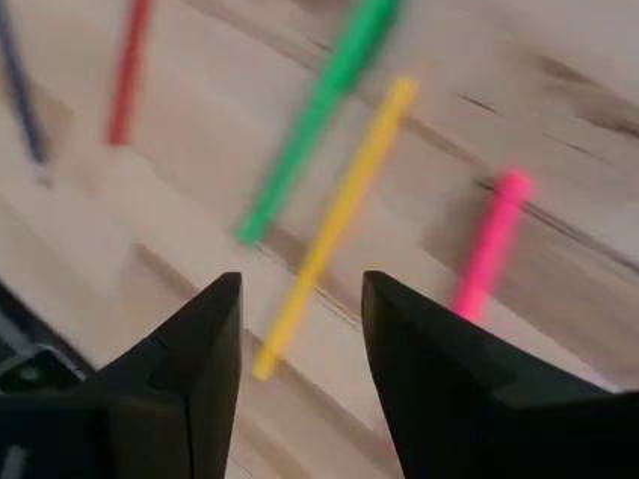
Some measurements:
Q: Which half of the picture would contain the pink pen at pixel (491, 247), right or left, after a flip that keeps the top and bottom edges where they are?
A: left
Q: If a tag for the gripper must sit beside it facing away from the pink pen at pixel (491, 247), should it go on the gripper's right or left side?
A: left
